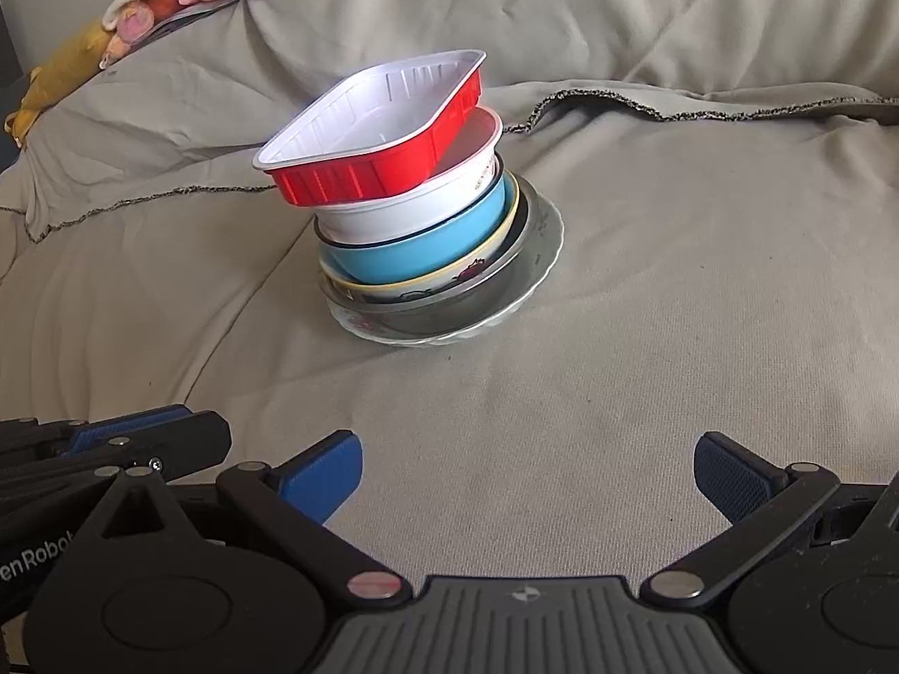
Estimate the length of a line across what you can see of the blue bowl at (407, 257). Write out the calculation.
Real size ~ 12.2 cm
Edge pixels: (342, 269), (509, 196)
Size in the image = sqrt((509 - 342)**2 + (269 - 196)**2) = 182 px
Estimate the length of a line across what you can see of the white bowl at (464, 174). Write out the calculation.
Real size ~ 12.2 cm
Edge pixels: (335, 242), (498, 139)
Size in the image = sqrt((498 - 335)**2 + (242 - 139)**2) = 193 px
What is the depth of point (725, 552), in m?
0.063
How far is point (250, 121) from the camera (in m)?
0.742
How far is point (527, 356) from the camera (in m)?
0.344
